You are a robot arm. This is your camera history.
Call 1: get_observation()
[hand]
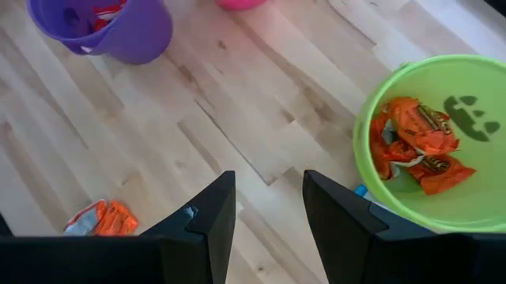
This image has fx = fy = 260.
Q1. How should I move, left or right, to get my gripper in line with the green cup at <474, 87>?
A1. right

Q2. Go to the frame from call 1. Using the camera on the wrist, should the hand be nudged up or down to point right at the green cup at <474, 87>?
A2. up

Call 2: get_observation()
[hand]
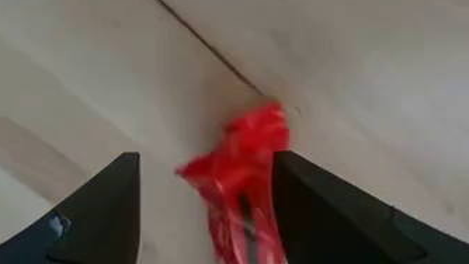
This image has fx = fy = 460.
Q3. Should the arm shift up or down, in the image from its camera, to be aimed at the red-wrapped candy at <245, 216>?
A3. down

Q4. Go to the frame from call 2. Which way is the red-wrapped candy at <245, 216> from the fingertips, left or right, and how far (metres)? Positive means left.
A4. -0.008

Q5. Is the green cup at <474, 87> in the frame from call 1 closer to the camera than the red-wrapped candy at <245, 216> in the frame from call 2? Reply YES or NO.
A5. NO.

